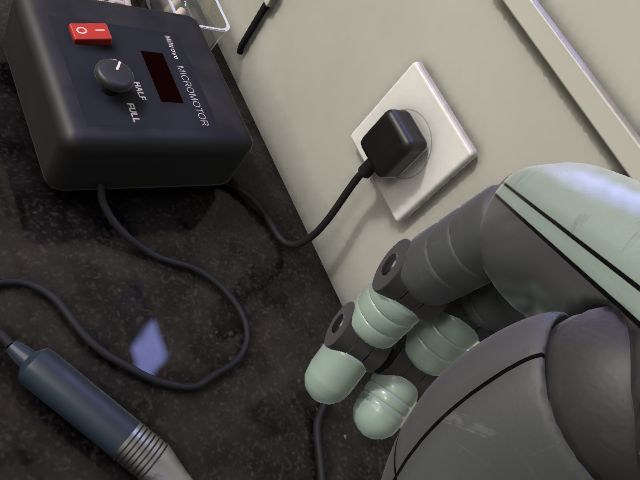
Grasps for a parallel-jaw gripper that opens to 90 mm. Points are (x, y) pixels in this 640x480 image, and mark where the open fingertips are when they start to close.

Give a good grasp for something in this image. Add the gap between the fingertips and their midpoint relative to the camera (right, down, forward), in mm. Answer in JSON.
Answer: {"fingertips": [[73, 70], [144, 102]], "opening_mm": 49, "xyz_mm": [-143, -104, 415]}

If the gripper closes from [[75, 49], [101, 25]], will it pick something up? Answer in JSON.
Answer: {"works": false, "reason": "slips"}

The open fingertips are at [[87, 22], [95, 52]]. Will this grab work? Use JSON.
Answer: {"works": true}

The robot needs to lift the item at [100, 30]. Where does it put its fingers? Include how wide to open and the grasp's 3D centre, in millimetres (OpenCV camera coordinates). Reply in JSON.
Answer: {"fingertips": [[81, 17], [95, 56]], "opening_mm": 38, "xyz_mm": [-164, -144, 433]}

